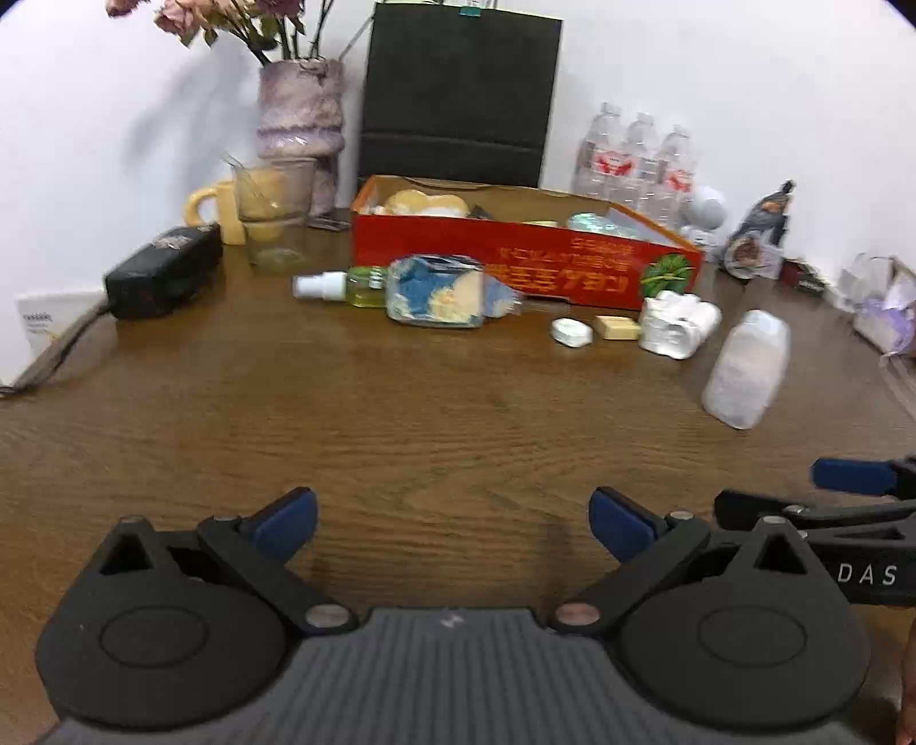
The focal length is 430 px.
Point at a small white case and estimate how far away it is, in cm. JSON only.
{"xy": [571, 332], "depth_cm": 30.8}
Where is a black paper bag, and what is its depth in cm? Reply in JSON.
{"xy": [461, 92], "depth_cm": 46.4}
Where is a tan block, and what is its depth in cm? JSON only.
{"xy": [617, 328], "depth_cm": 32.1}
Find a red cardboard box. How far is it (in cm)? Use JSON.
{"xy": [524, 261], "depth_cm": 34.2}
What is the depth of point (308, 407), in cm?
22.5
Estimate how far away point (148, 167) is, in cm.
55.6
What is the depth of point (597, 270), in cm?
35.2
